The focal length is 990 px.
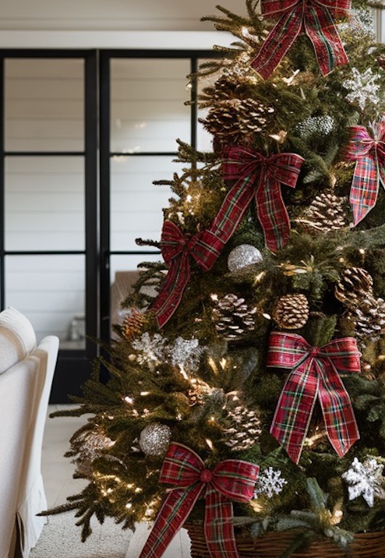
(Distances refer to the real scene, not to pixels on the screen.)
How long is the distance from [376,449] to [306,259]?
0.53 metres

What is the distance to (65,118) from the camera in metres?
6.41

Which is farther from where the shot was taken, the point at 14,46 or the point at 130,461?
the point at 14,46

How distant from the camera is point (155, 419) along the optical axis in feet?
8.62

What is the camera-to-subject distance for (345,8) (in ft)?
9.04

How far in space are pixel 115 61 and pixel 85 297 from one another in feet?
5.03

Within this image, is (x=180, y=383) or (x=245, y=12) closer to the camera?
(x=180, y=383)

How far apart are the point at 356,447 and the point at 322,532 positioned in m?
0.26

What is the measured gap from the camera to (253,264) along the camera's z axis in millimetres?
2646

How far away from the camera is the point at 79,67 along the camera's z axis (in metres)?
6.36

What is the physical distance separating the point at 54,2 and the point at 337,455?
179 inches

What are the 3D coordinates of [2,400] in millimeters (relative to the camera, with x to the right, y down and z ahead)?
(-493, 316, 2605)

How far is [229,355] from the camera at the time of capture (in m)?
2.62

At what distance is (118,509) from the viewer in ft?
8.76

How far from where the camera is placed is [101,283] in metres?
6.44

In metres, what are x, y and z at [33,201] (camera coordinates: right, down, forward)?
(-1.02, -0.50, 6.42)

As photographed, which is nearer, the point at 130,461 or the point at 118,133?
the point at 130,461

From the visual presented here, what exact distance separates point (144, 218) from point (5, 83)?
124cm

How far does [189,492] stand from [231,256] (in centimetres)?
63

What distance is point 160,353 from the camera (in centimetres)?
272

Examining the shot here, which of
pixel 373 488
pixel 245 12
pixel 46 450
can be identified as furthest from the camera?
pixel 245 12

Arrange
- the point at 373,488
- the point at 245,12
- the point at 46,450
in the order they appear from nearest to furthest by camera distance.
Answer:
the point at 373,488, the point at 46,450, the point at 245,12

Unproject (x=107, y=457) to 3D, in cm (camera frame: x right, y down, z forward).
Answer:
(-23, 49, 275)
